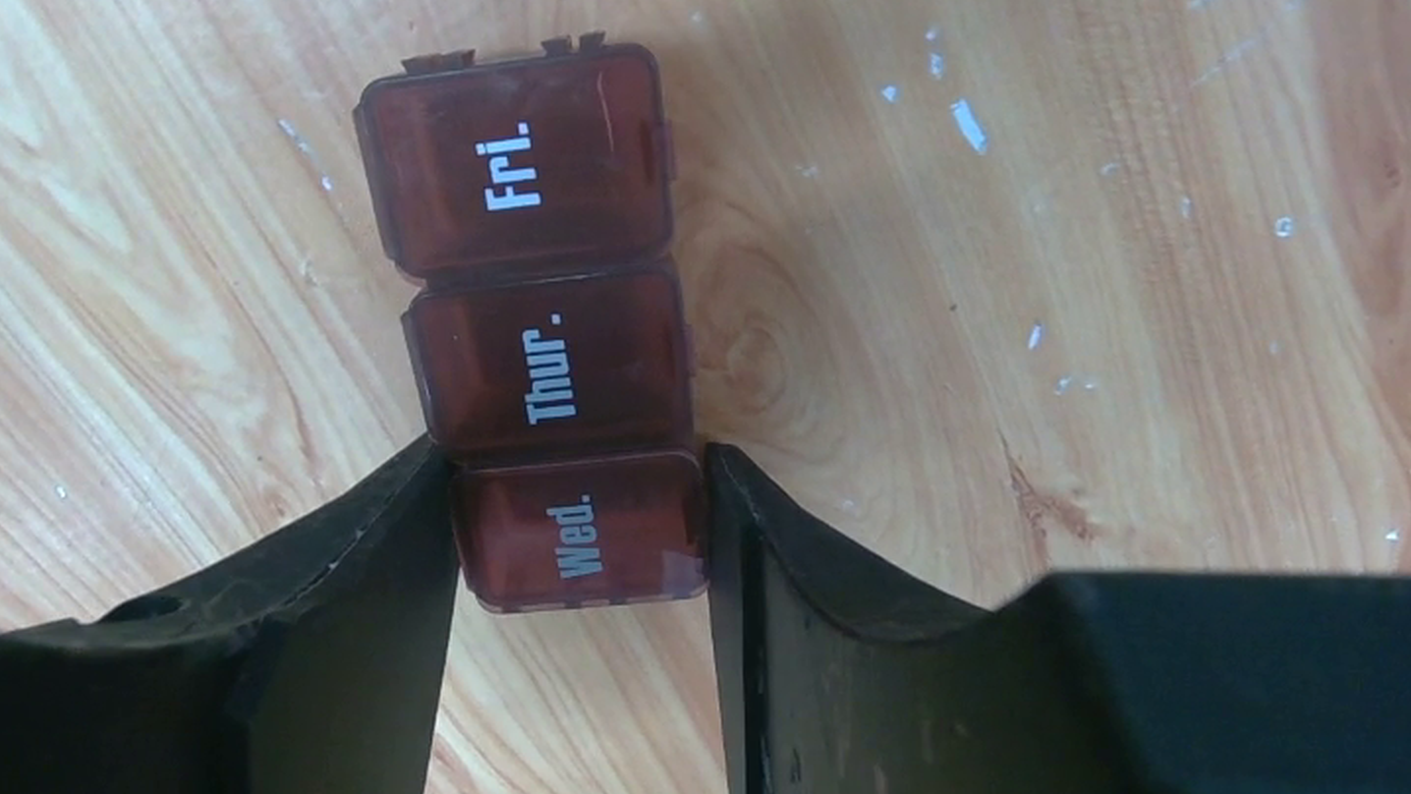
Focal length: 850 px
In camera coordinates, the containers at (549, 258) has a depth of 113mm.
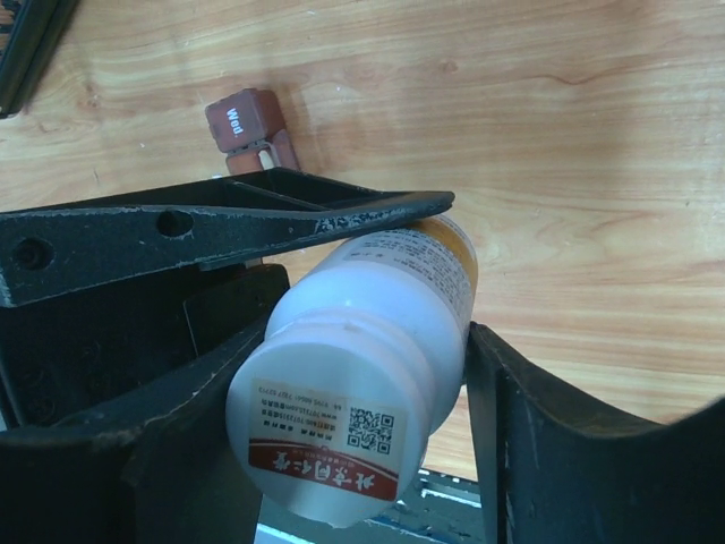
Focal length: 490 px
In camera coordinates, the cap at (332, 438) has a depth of 89mm.
